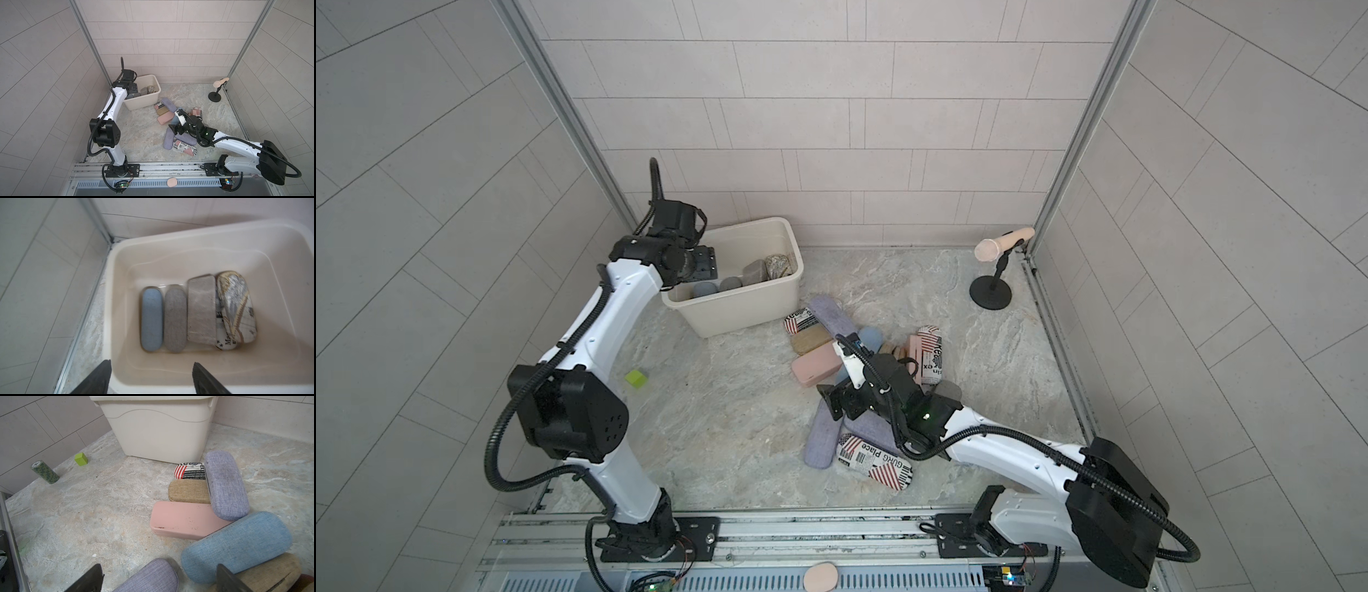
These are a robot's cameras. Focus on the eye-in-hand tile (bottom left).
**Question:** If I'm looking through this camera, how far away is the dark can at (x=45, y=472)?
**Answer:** 41.3 centimeters.

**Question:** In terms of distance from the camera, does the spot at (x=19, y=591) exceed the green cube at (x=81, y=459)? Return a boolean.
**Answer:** False

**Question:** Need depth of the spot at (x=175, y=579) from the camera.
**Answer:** 19.5 centimeters.

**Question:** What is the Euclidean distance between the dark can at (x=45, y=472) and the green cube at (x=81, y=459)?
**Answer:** 11.8 centimeters.

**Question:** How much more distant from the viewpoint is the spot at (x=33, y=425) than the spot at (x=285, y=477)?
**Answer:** 16.8 centimeters.

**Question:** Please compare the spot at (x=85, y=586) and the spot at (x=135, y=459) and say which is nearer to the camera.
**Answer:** The spot at (x=85, y=586).

